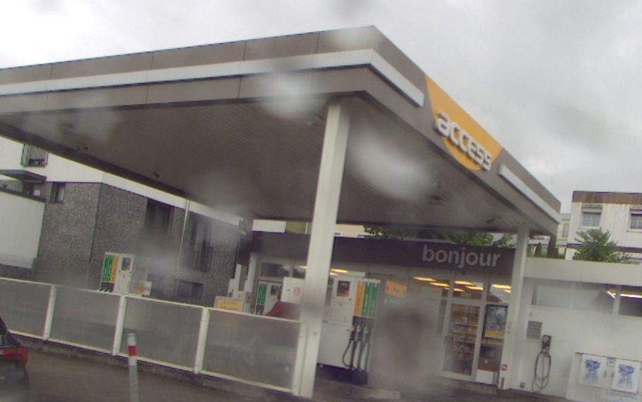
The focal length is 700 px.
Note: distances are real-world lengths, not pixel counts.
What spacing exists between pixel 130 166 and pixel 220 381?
9800 millimetres

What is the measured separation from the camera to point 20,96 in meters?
14.3

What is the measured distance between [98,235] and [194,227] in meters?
4.99

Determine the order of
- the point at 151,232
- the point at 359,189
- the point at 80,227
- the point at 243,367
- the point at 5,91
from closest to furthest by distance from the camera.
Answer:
the point at 243,367
the point at 5,91
the point at 359,189
the point at 80,227
the point at 151,232

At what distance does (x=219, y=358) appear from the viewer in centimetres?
1053

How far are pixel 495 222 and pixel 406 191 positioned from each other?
3213 mm

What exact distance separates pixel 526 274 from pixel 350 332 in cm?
686

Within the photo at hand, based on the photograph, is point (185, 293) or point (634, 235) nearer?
point (185, 293)

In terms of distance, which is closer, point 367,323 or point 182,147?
point 367,323

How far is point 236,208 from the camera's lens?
22772 mm

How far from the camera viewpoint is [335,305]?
44.9ft

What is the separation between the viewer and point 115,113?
512 inches

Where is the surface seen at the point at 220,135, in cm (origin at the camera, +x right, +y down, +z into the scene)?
(-200, -124, 1438)

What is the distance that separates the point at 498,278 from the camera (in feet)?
62.5

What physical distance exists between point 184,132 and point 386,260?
26.3ft

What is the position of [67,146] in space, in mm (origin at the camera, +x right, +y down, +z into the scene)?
(-6229, -1240, 17767)

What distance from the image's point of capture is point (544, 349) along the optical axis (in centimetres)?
1788

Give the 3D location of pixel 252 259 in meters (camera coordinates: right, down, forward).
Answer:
(-2.33, 1.90, 23.65)

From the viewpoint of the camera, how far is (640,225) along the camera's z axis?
39.8m

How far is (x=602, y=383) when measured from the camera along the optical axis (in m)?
16.1

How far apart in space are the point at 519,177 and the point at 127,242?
51.8ft

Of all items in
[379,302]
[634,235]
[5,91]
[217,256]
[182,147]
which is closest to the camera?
[379,302]
